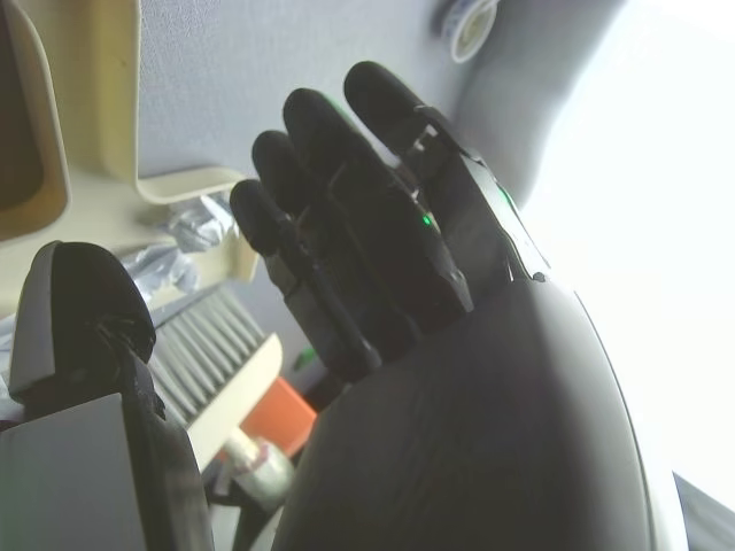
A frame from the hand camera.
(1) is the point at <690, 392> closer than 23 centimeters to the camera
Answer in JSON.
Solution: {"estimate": false}
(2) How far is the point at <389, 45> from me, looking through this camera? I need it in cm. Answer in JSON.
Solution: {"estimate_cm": 23.4}
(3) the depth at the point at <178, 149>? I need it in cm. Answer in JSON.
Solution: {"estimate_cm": 16.8}
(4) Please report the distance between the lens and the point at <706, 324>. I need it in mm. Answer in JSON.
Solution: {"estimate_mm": 413}
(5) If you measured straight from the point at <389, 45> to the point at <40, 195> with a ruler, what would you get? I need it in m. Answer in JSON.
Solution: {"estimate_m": 0.199}
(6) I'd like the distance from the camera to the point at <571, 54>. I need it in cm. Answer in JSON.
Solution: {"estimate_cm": 29.6}
